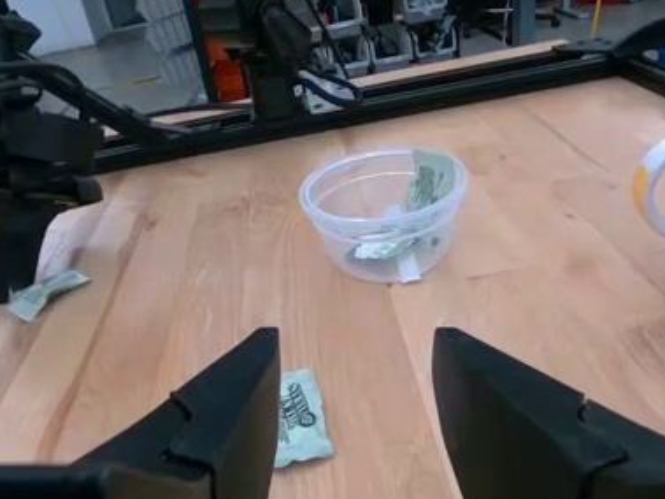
1. Is it the surface at 16,452 or the surface at 160,222 that's farther from the camera? Return JSON.
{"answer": "surface at 160,222"}
2. Estimate the real-world distance between the surface at 332,129 and the surface at 160,222. [metres] Return JSON.
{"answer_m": 0.224}
3. What's the depth to the surface at 190,23? [metres] Return JSON.
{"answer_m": 2.433}
4. Please tell me the depth of the surface at 421,282 as seen from the camera. [metres] Return JSON.
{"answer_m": 0.361}
5. in the picture how much farther away the surface at 332,129 is than the surface at 636,338
[metres] Return JSON.
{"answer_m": 0.327}
6. At what distance from the camera does the surface at 488,376 appear? [metres] Return JSON.
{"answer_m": 0.084}
7. What distance is there between the surface at 16,452 and the surface at 488,376? [metres] Return JSON.
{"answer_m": 0.287}
